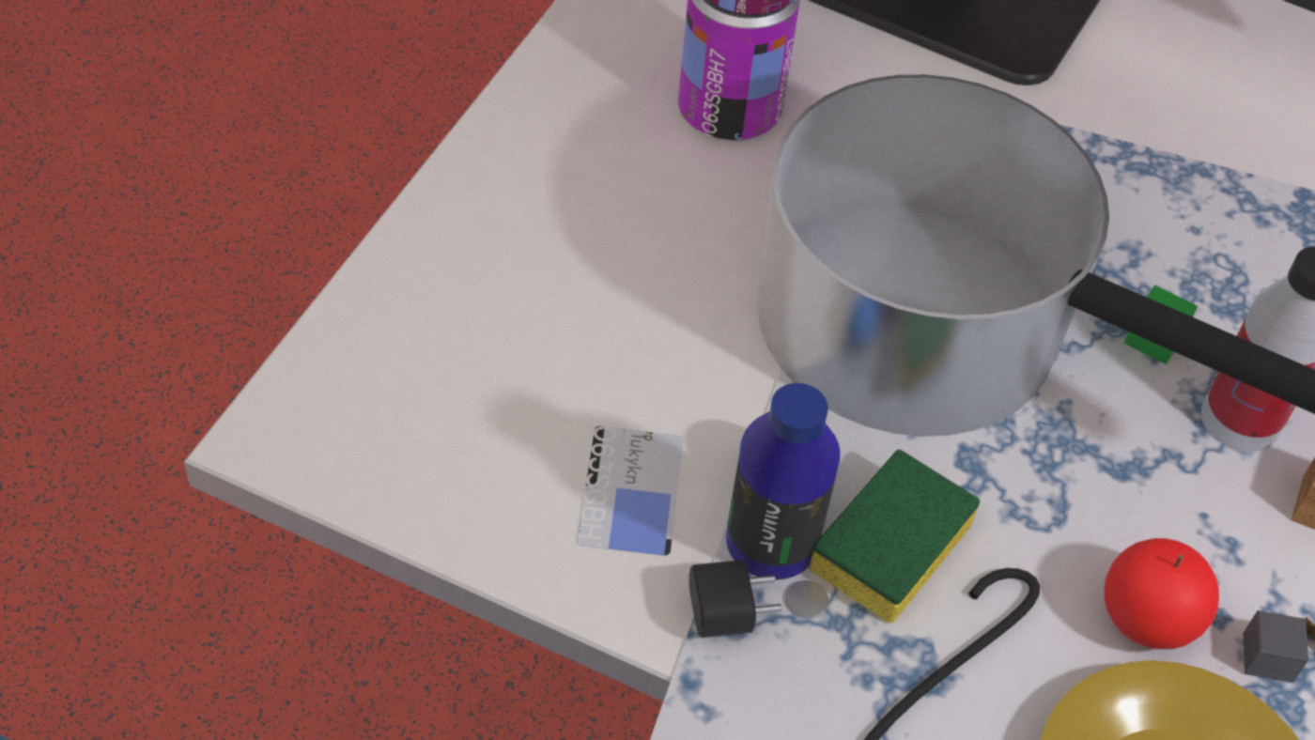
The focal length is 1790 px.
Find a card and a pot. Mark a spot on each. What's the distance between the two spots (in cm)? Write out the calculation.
Card: at (631, 491), depth ≈ 104.9 cm
Pot: at (951, 242), depth ≈ 118.3 cm
Offset across the image ≈ 26.2 cm
Depth offset = 118.3 − 104.9 = 13.4 cm
Distance = √(offset across the image² + depth offset²) = √(26.2² + 13.4²) = 29.4 cm
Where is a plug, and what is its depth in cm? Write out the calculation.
Pixel: (725, 598)
Opposite edges: (731, 561), (739, 633)
Span in pixels = √((739 − 731)² + (633 − 561)²) = 72 px
Physical span ≈ 4.0 cm
Depth = focal length × physical span / span in pixels = 1790 × 4.0 / 72 = 99.4 cm
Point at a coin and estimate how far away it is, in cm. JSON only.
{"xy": [807, 599], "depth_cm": 100.8}
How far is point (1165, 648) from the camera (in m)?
0.98
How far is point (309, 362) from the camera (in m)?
1.09
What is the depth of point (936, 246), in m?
1.18
